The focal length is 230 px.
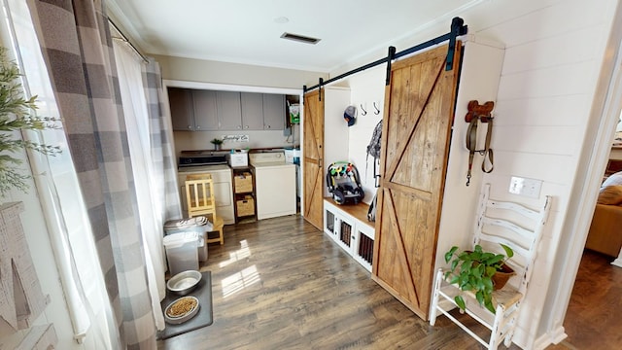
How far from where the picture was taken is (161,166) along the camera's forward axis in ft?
8.43

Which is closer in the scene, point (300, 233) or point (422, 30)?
point (422, 30)

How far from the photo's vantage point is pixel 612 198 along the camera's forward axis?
2.83 m

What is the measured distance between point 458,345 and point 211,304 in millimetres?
2010

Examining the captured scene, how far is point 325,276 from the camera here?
2.44m

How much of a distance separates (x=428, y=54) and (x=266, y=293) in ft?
7.97

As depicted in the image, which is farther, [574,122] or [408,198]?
[408,198]

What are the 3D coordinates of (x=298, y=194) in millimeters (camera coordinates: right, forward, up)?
(-250, 4707, -410)

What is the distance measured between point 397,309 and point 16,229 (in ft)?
7.70

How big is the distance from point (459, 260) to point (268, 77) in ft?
10.7

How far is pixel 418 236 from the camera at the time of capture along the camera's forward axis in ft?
6.06

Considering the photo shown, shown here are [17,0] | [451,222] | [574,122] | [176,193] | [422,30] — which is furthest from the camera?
[176,193]

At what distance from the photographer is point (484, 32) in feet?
5.60

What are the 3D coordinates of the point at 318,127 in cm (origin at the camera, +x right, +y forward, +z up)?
(11, 332, 68)

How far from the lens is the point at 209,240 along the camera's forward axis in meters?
3.09

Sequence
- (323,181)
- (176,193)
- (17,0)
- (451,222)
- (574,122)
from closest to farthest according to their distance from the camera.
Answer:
(17,0)
(574,122)
(451,222)
(176,193)
(323,181)

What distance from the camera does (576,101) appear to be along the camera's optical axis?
1.31 m

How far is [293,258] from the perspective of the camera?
9.11 ft

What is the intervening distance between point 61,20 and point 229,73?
2583mm

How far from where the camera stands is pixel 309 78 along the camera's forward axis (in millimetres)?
3715

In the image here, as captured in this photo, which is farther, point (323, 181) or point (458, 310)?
point (323, 181)

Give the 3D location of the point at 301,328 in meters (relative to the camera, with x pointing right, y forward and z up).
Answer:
(-0.07, 1.82, -1.22)

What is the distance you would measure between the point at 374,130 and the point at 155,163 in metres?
2.51
